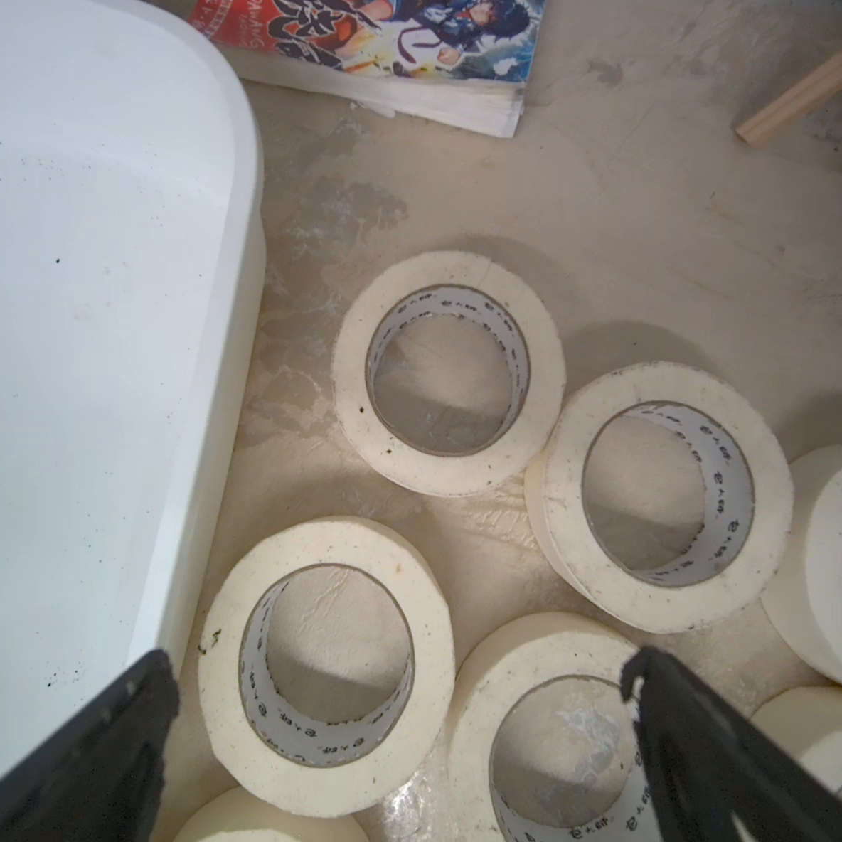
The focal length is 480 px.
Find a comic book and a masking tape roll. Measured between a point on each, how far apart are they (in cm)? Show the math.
Comic book: at (422, 52), depth ≈ 27.9 cm
Masking tape roll: at (323, 769), depth ≈ 21.1 cm
Gap in the image plane ≈ 34.4 cm
Depth gap = 27.9 - 21.1 = 6.8 cm
Total distance = √(gap in the image plane² + depth gap²) = √(34.4² + 6.8²) = 35.1 cm
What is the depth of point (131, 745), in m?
0.081
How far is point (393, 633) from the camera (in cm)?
25.3
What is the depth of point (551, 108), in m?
0.296
